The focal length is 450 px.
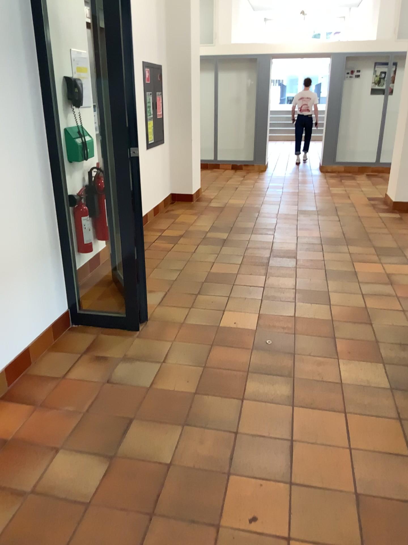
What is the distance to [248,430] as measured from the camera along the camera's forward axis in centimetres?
210

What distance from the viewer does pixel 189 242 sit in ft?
15.4

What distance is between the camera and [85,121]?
3.58 meters

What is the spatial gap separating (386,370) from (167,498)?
4.76 feet

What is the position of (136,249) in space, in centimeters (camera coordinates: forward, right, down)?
(344, -51, -13)

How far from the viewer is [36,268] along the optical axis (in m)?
2.61

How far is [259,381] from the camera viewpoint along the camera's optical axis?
2.46 metres

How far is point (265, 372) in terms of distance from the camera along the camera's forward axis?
2537 millimetres

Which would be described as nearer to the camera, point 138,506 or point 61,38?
point 138,506

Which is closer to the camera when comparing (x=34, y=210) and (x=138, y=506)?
(x=138, y=506)

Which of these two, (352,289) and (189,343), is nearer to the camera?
(189,343)

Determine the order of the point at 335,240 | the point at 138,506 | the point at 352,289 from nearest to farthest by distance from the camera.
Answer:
the point at 138,506 < the point at 352,289 < the point at 335,240

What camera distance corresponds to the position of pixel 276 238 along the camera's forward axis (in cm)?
480

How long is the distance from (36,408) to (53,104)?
169cm

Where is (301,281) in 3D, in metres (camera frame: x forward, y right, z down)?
(3.76, 0.82, 0.12)

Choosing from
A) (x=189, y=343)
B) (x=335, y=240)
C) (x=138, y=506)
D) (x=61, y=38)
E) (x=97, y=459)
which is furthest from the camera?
(x=335, y=240)

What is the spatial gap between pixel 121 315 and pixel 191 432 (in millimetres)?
1212

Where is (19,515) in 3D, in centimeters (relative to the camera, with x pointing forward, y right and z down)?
(168, -68, 92)

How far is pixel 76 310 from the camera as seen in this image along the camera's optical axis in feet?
10.3

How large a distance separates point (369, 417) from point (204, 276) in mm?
1970

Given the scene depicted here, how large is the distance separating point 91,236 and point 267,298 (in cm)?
155

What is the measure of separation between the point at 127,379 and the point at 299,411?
93 centimetres

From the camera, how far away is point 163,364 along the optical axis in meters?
2.61
